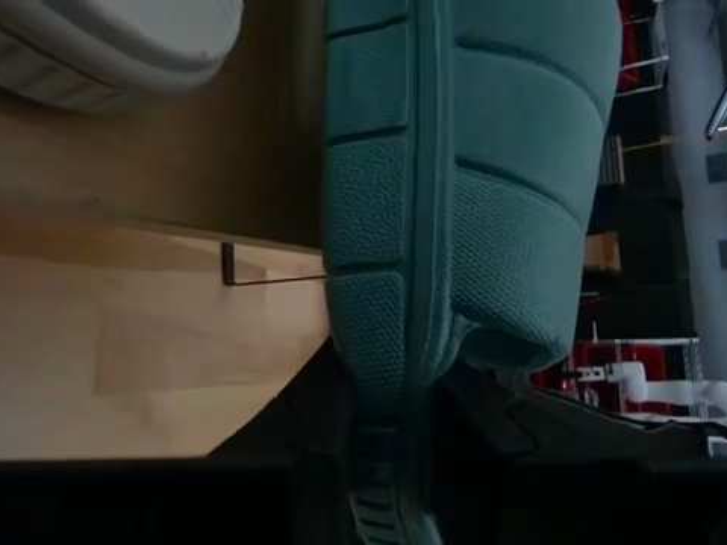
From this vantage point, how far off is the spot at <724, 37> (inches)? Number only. 155
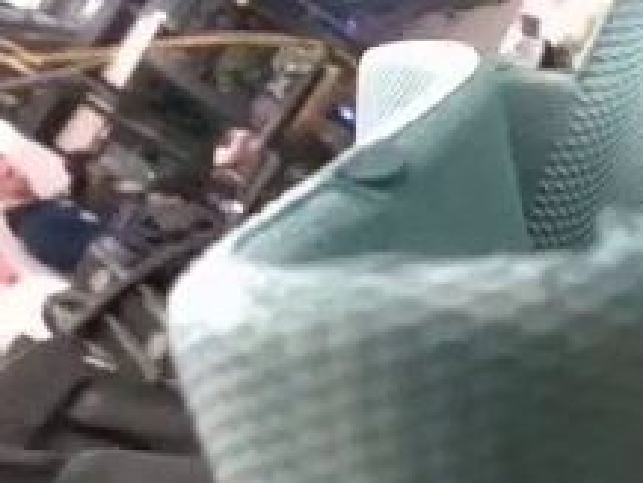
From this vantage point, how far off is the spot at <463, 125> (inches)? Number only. 3
